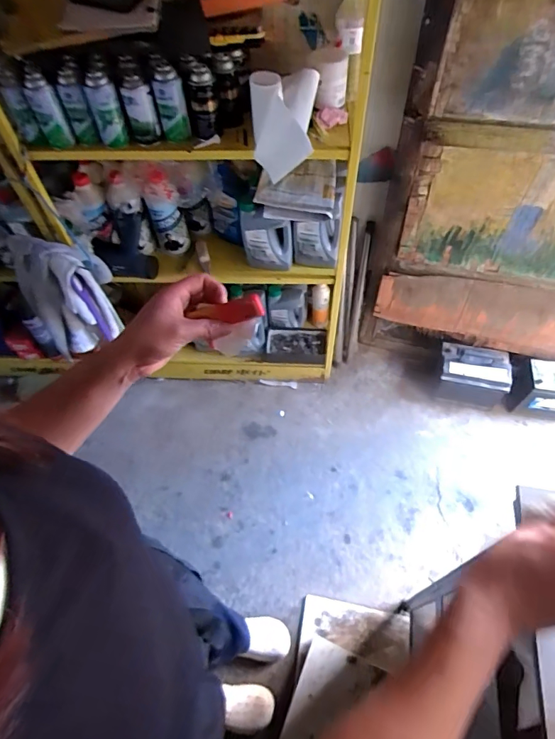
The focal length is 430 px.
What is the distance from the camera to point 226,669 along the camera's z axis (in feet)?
4.14

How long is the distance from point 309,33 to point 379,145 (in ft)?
1.18

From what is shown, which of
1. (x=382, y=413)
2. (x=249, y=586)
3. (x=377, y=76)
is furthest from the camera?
(x=382, y=413)

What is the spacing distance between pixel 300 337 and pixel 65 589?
1526mm

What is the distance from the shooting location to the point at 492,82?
1018mm

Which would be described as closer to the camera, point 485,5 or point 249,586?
point 485,5

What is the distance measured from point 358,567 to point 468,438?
62.6 cm

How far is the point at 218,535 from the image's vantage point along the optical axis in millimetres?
1490

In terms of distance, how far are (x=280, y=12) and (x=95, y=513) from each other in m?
1.17

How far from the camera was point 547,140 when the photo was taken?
106.8cm

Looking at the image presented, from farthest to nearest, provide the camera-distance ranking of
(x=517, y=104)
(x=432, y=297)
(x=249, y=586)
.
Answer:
(x=432, y=297) > (x=249, y=586) > (x=517, y=104)

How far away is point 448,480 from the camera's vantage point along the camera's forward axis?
153.2 cm

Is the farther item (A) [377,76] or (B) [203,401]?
(B) [203,401]

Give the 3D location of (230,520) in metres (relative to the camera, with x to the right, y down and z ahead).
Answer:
(-0.166, 0.530, 1.516)

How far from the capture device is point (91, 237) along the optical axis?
4.138 ft

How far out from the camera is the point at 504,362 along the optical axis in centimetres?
158.8

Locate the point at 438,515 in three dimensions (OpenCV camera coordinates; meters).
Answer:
(0.555, 0.501, 1.483)

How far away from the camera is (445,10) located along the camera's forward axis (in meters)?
0.96

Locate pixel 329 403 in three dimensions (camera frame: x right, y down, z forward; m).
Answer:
(0.214, 0.138, 1.772)

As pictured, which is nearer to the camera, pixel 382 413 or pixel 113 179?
pixel 113 179

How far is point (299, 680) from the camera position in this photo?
1222 mm

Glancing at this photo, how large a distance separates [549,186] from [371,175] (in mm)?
500

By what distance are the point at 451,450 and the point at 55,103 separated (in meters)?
1.56
